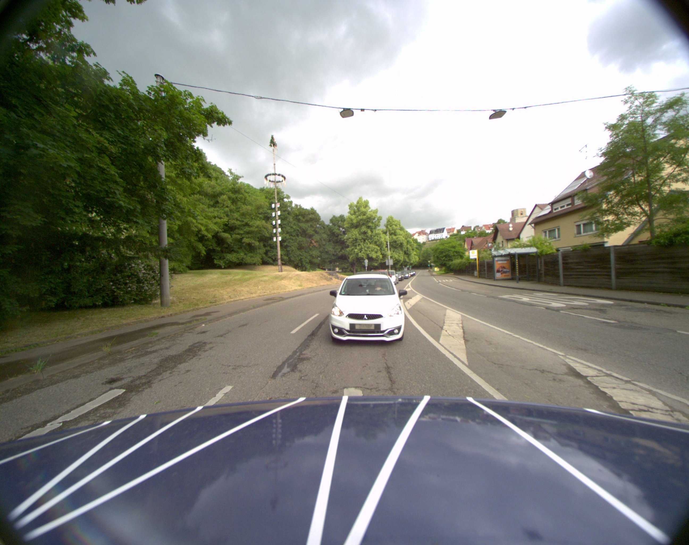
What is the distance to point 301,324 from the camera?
791cm

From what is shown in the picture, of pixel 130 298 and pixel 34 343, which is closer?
pixel 34 343

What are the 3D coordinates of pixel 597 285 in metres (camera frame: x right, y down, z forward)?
(12.64, 0.50, 12.15)

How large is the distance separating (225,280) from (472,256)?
27563 millimetres

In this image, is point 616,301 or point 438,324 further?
point 616,301

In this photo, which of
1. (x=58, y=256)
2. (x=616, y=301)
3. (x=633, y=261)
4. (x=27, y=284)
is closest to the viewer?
(x=27, y=284)

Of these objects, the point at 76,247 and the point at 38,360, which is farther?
the point at 76,247

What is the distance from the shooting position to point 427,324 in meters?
7.42

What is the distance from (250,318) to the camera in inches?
367

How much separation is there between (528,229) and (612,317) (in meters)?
42.3

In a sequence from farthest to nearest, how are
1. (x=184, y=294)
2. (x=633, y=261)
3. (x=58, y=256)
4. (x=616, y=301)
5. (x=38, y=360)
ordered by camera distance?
(x=184, y=294)
(x=633, y=261)
(x=616, y=301)
(x=58, y=256)
(x=38, y=360)

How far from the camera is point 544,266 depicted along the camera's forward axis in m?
17.2

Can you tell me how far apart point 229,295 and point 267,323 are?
7867 millimetres

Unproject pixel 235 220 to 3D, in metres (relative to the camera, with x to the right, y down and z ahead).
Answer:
(-16.31, -8.08, 35.79)

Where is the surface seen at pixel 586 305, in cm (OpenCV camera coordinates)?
(937, 117, 941)

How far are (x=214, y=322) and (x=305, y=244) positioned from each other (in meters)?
51.8

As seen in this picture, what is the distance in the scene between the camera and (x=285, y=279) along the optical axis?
25.0m

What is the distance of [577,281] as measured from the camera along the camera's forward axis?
13354 mm

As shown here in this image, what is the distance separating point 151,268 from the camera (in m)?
11.3

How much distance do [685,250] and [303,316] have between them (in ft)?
46.6

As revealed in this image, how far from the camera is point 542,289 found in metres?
14.3

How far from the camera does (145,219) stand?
685 centimetres

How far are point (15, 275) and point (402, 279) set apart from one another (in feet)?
106
